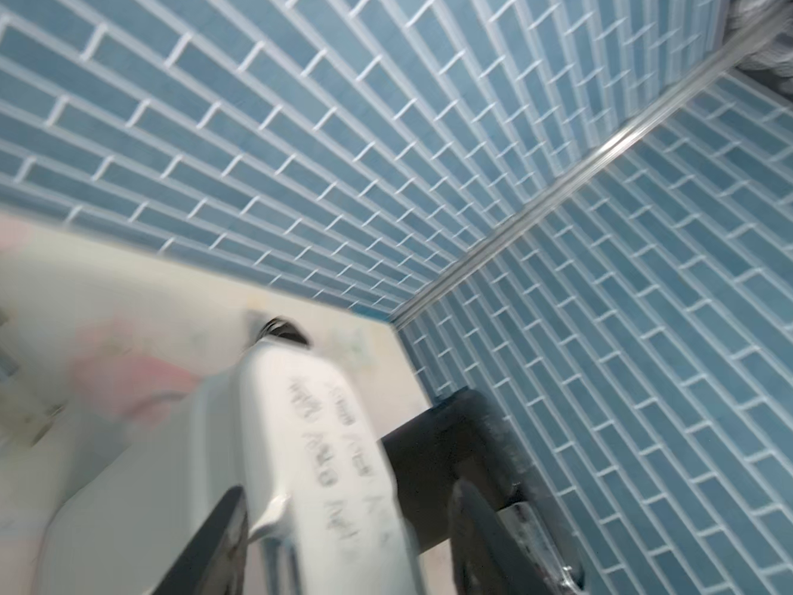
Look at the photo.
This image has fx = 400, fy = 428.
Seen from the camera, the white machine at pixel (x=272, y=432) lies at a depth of 0.19 m.
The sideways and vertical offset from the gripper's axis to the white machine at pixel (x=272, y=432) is 0.04 m left and 0.06 m down.
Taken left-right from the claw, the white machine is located 0.04 m left.
